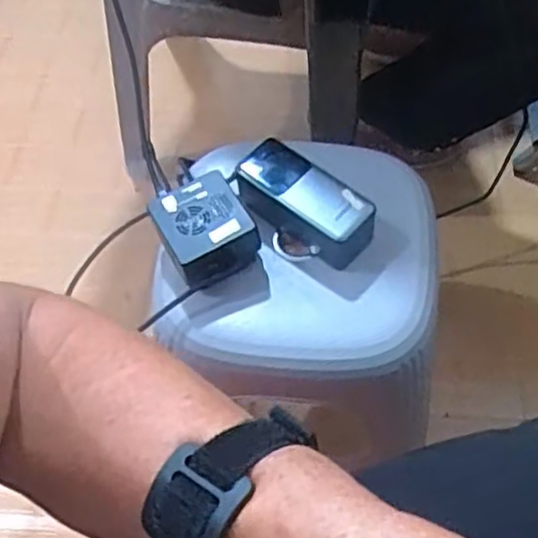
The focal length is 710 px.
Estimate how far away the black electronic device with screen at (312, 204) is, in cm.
66.8
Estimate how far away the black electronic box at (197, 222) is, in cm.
63.3
